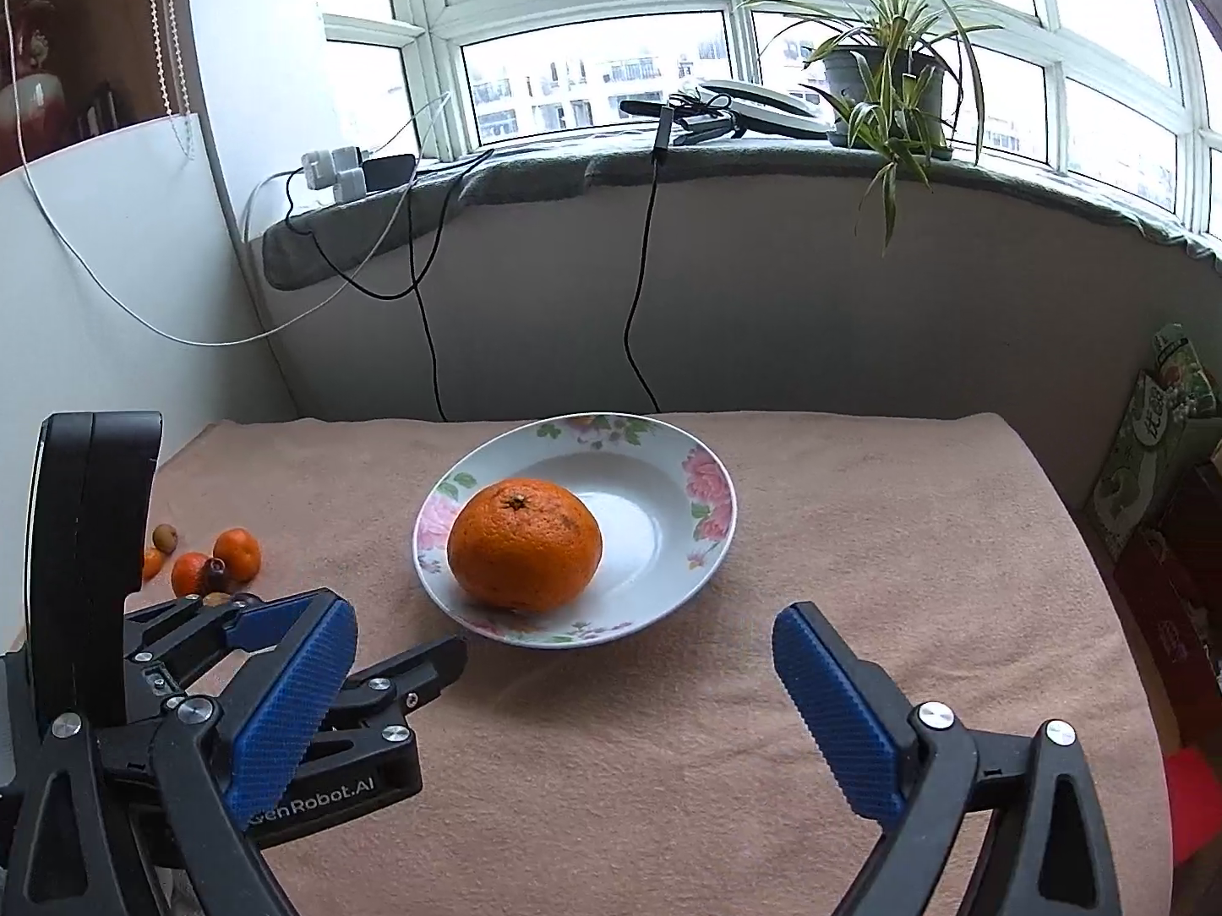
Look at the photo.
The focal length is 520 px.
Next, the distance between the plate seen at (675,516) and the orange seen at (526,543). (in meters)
0.100
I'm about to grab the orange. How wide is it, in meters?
0.074
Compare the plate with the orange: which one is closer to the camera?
orange
